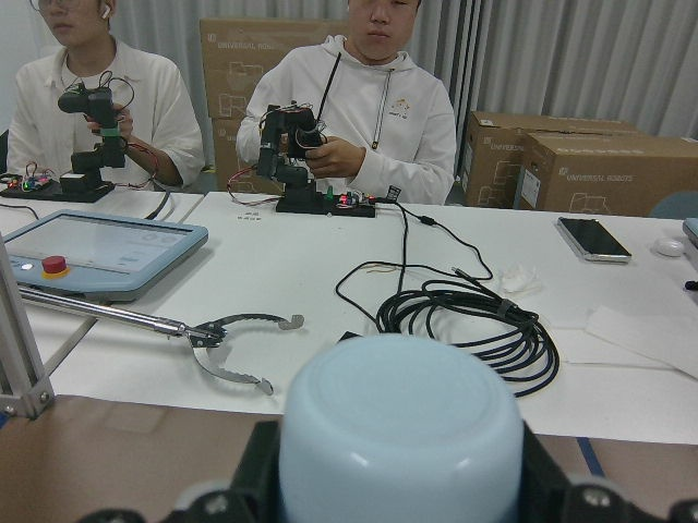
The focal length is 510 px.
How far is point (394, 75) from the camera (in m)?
1.301
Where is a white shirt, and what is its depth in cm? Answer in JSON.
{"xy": [412, 158], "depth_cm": 131.8}
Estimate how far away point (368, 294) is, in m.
0.752
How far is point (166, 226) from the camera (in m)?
0.848
